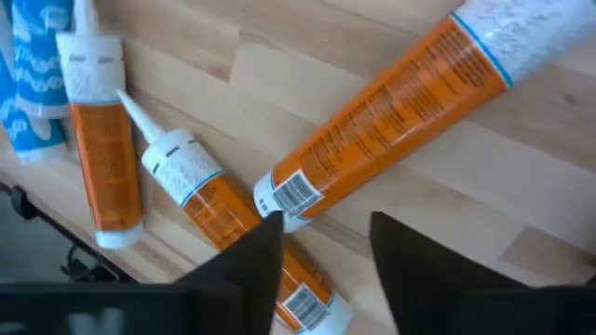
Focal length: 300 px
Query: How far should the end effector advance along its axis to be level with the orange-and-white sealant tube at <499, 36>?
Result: 4.4 centimeters.
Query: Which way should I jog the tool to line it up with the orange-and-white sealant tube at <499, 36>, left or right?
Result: Right.
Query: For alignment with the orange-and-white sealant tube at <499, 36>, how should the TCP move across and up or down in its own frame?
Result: Right: 7.5 centimeters, up: 6.4 centimeters.
